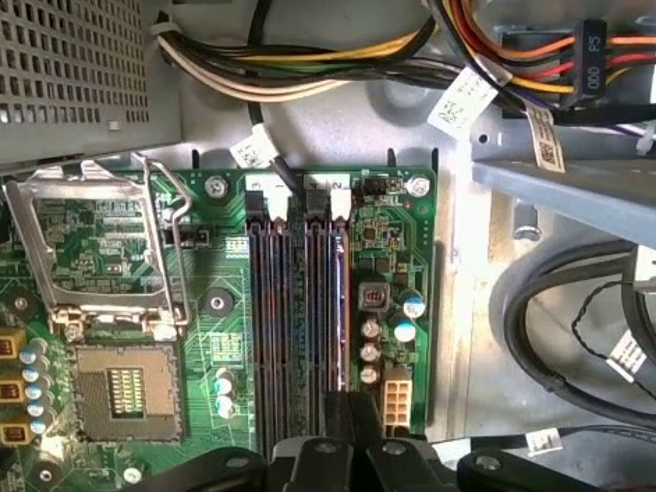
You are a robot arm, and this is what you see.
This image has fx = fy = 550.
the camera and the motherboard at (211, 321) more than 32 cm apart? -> No
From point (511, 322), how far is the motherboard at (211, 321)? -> 11.8 cm
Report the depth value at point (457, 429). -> 23.5 cm
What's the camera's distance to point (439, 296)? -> 21.8 cm
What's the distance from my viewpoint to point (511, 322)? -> 22.0 cm
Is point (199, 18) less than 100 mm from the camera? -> No
